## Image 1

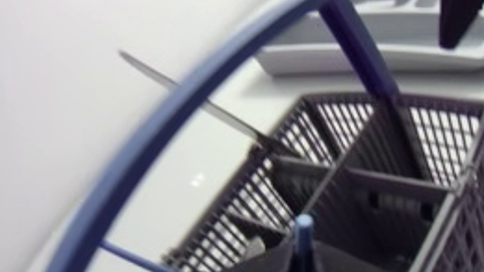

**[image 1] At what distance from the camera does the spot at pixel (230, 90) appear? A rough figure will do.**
Approximately 0.67 metres

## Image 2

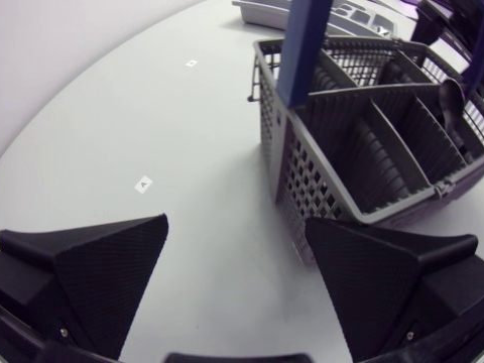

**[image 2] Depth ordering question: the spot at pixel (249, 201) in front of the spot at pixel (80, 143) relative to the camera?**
Yes

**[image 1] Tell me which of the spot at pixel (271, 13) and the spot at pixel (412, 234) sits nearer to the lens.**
The spot at pixel (271, 13)

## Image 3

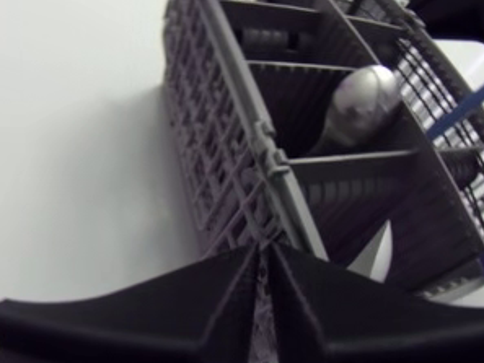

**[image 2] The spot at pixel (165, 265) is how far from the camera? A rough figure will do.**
Approximately 0.19 metres

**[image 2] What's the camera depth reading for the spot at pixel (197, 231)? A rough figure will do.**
Approximately 0.20 metres

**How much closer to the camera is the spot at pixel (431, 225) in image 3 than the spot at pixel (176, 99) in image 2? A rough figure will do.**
0.12 metres

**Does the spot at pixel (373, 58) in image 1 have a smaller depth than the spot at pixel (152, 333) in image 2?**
No

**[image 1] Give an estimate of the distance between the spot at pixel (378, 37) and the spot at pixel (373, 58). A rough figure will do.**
Approximately 0.32 metres

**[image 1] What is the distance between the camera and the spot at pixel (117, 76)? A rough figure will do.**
Approximately 0.75 metres

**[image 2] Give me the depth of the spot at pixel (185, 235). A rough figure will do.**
Approximately 0.20 metres

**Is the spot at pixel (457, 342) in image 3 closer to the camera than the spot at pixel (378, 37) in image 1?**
Yes

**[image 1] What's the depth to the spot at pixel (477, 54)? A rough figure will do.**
Approximately 0.37 metres

